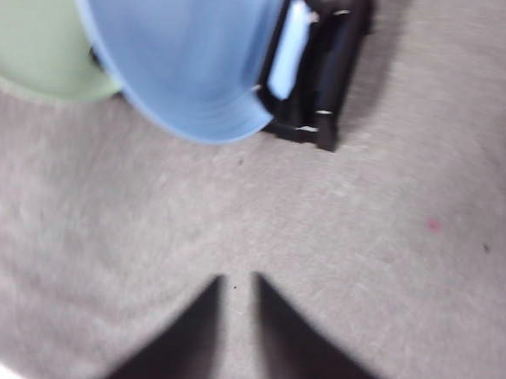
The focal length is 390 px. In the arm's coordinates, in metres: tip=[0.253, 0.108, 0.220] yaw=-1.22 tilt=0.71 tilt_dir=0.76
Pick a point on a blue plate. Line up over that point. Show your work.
Blue plate: at (188, 56)
Spot straight below the gripper: (317, 295)
Offset right in the image ≈ -0.072 m
Offset up in the image ≈ 0.164 m
Image right, in the arm's axes = (cos(yaw), sin(yaw)) = (cos(-1.22), sin(-1.22)) = (0.344, -0.939)
Image up, in the arm's axes = (-sin(yaw), cos(yaw)) = (0.939, 0.344)
Move = offset right × image right + offset up × image up = -0.072 × (0.344, -0.939) + 0.164 × (0.939, 0.344) = (0.129, 0.124) m
Target = tip + move = (0.253, 0.108) + (0.129, 0.124) = (0.382, 0.232) m
Distance to move = √(0.129² + 0.124²) = 0.179 m
Already lined up (within 0.02 m)? 0.179 ≥ 0.02, so no
